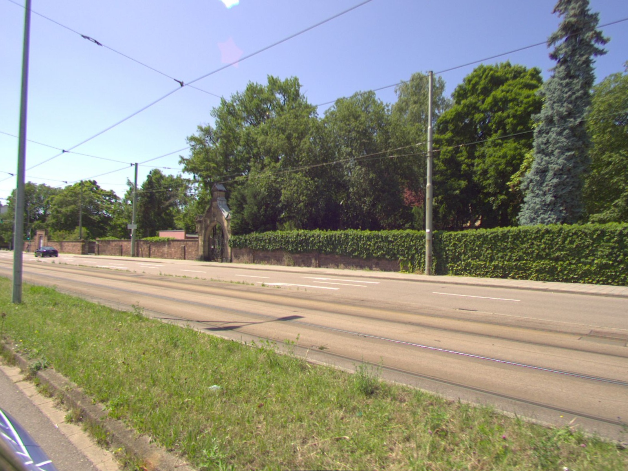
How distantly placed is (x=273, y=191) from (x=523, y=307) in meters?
24.2

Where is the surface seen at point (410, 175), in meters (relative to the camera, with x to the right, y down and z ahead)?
(8.59, -5.20, 34.64)

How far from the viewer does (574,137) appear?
17560mm

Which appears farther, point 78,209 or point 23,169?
point 78,209

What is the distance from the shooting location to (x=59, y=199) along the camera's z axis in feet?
247

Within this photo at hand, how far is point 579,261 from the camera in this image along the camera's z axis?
16283 mm

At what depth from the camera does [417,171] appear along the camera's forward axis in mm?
33767

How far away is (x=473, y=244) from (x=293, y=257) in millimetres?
12726

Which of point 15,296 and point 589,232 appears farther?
point 589,232

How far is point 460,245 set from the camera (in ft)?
64.6

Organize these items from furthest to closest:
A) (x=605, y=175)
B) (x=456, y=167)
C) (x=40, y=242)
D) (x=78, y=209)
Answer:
(x=78, y=209), (x=40, y=242), (x=456, y=167), (x=605, y=175)

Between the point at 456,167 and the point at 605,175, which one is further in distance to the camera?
the point at 456,167

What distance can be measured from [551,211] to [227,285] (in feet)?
49.8

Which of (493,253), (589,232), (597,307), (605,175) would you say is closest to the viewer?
(597,307)

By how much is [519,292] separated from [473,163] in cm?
2845

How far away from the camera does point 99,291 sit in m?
13.1

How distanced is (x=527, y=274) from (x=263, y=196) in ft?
64.7

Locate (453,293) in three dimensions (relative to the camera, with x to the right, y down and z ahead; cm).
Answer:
(485, 194, 1350)

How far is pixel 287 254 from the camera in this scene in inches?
1108

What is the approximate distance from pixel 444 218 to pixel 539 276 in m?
32.0

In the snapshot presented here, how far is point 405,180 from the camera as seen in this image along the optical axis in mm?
35292

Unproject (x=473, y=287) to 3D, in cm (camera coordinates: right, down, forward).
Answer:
(614, 195, 1491)

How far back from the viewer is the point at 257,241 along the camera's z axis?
30179 mm
